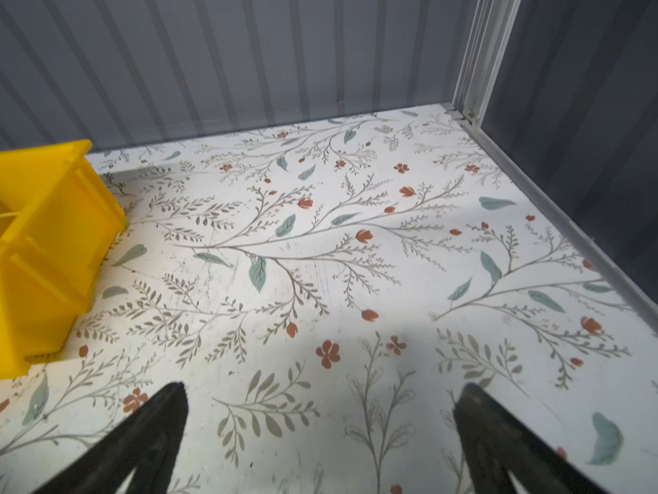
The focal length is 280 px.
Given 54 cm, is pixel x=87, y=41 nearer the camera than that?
yes

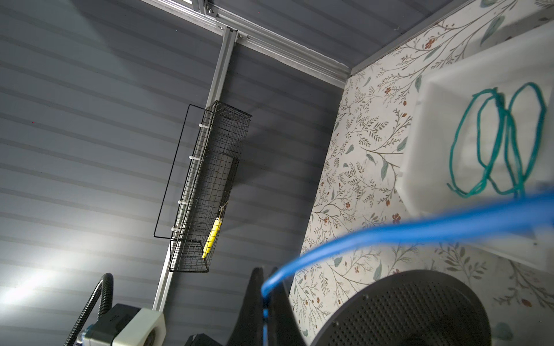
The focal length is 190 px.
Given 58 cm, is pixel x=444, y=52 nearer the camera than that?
yes

